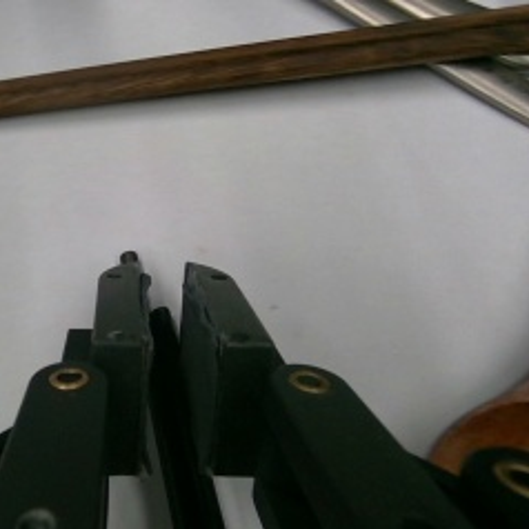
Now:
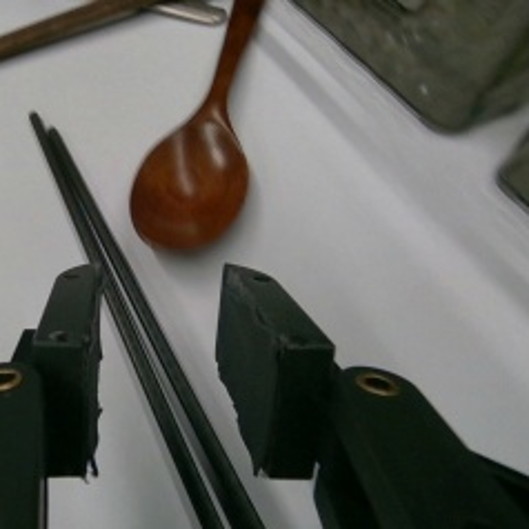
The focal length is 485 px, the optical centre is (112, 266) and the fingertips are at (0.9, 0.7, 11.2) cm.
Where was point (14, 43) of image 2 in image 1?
[191, 79]
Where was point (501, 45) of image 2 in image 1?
out of view
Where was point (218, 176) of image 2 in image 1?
out of view
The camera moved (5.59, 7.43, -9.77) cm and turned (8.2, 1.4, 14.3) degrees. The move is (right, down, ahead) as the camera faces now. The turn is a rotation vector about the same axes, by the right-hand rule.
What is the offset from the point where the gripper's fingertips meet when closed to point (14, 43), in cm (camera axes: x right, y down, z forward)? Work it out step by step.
In image 1: (191, 79)
Lens distortion: small
Without the rotation = (191, 79) rotated by (-8.2, -1.4, -14.3) degrees = (138, 143)
Shift in x = 138 - 14 = 124 px
Pixels from centre = 138 - 112 = 26 px
Depth = (focal length * move right - pixels from centre * move ahead) / shift = (485 * 5.59 - 26 * (-9.77)) / 124 = (2711.15 - (-254.02)) / 124 = 2965.17 / 124 = 23.9 cm
Right of the camera = (x - centre x) * depth / focal length = (14 - 112) * 23.9 / 485 = -4.8 cm
Down from the camera = (y - centre y) * depth / focal length = (43 - 266) * 23.9 / 485 = -11.0 cm
Offset = (right, down, depth) - fingertips = (-4.8, -11.0, 23.9) - (0.9, 0.7, 11.2) = (-5.7, -11.7, 12.7) cm
Between the fingers? no
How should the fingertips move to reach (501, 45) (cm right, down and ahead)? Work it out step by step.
In image 1: out of view, so can't triangulate
Depth by eye: about 15.9 cm
Right of the camera: about 12.9 cm
Down from the camera: about -7.3 cm
Offset = (right, down, depth) - fingertips = (12.9, -7.3, 15.9) - (0.9, 0.7, 11.2) = (12.0, -8.0, 4.7) cm
Between the fingers? no
